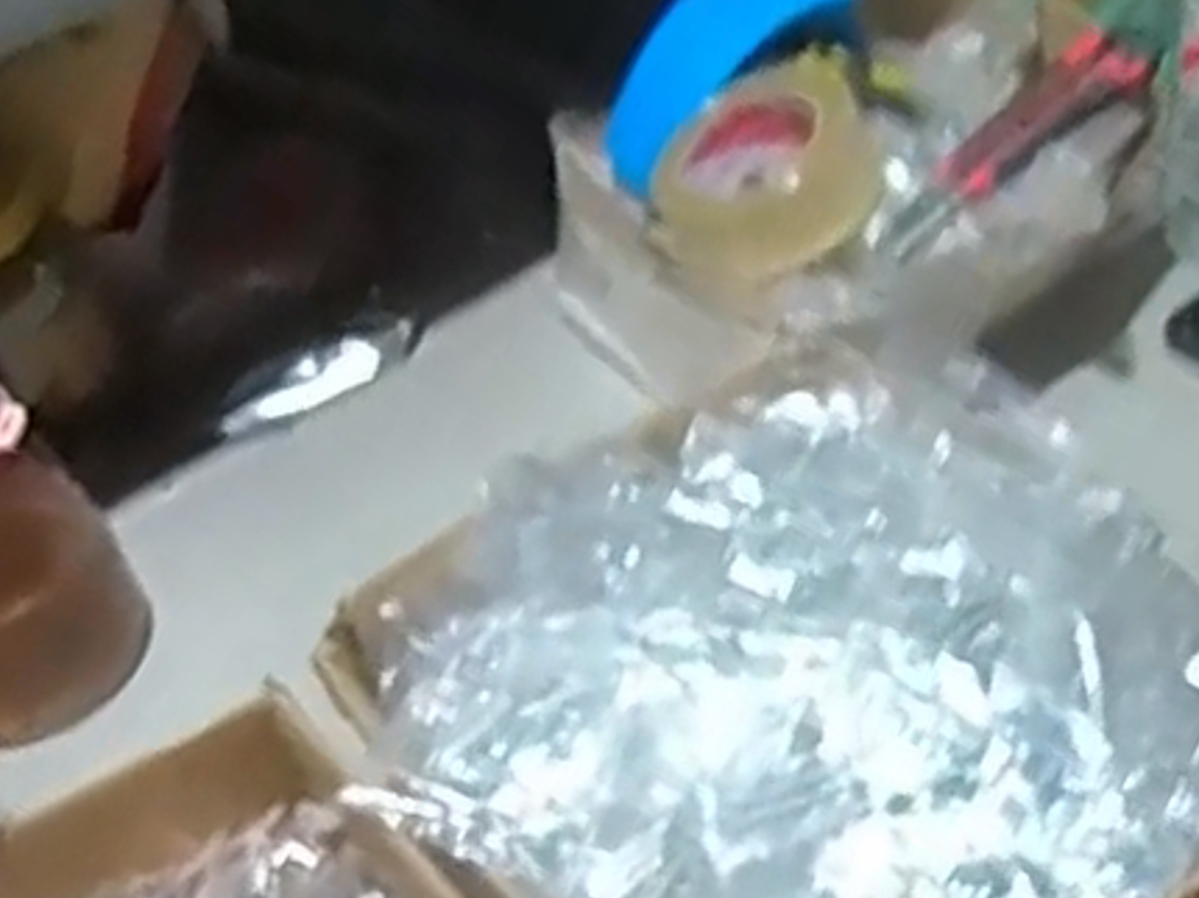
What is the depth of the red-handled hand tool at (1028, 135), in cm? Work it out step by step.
Edge pixels: (881, 242), (1149, 60)
True size parallel to the image plane ≈ 16.7 cm
Size in pixels = √((1149 - 881)² + (242 - 60)²) = 324 px
Focal length ≈ 1800 px
Depth = focal length · true size / size in pixels = 1800 · 16.7 / 324 = 92.8 cm
